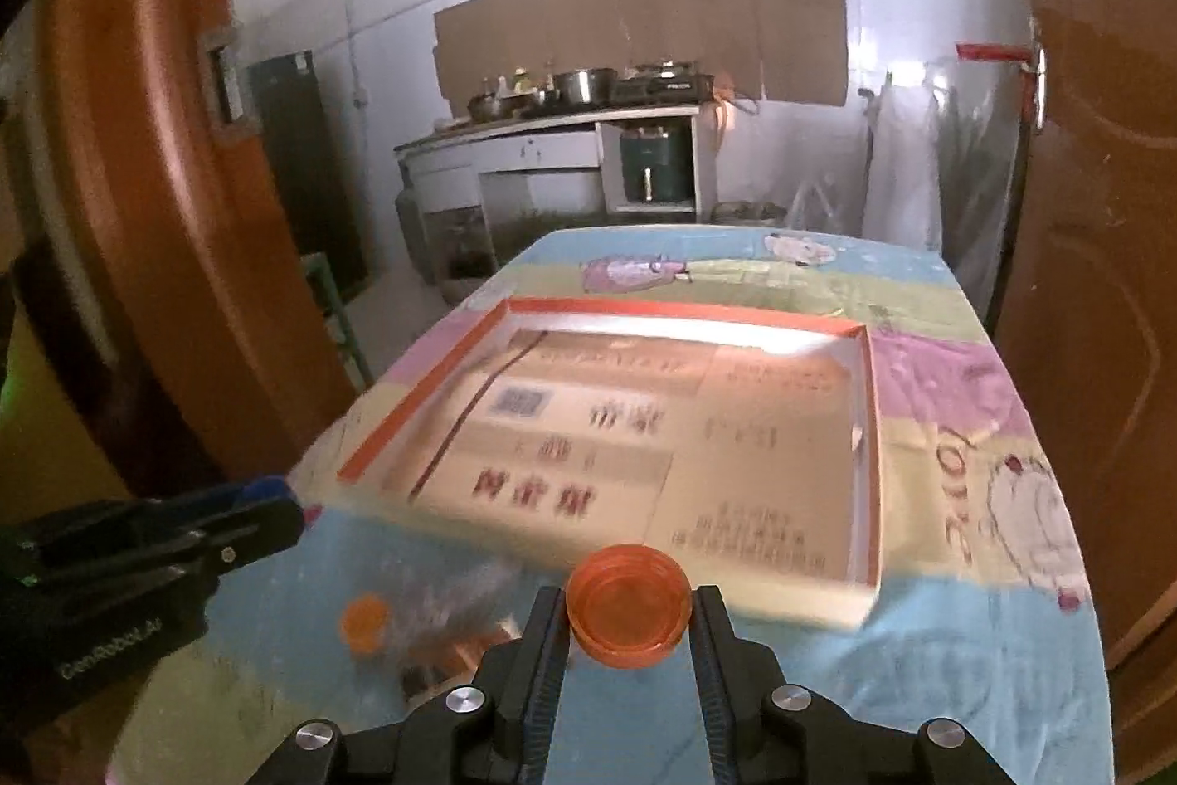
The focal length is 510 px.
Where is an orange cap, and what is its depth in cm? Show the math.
Position in the image: (630, 598)
Endpoints: (629, 544), (629, 668)
Apparent size = 668 - 544 = 124 px
Real size ≈ 3.0 cm
Depth = focal length * real size / apparent size = 510 * 3.0 / 124 = 12.3 cm
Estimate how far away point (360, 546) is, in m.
0.273
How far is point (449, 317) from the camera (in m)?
0.482
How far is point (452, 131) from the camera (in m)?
1.543
